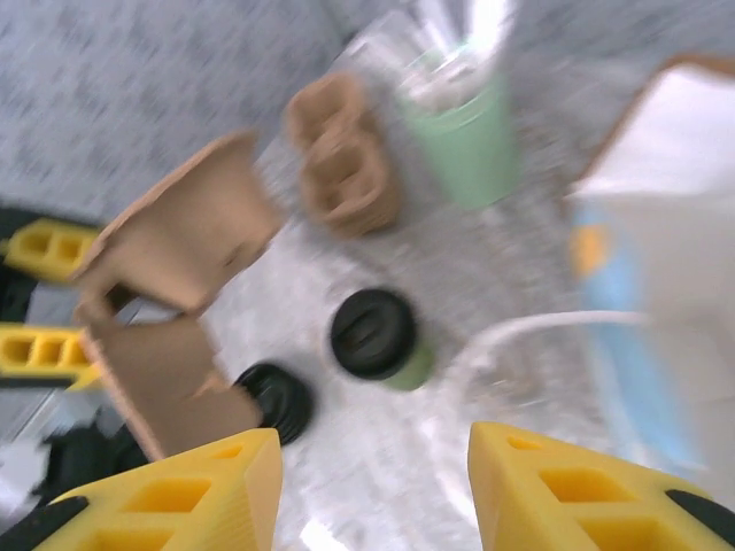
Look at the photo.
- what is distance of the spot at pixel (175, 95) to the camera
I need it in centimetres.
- Depth: 70.4 cm.
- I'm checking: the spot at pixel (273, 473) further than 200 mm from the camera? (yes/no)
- No
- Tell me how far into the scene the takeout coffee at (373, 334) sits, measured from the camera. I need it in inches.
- It's 15.4 in away.
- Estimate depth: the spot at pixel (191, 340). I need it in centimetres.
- It's 19.7 cm away.
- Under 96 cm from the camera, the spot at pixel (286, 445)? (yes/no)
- Yes
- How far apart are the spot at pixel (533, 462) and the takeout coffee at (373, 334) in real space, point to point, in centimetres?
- I get 32.0 cm.
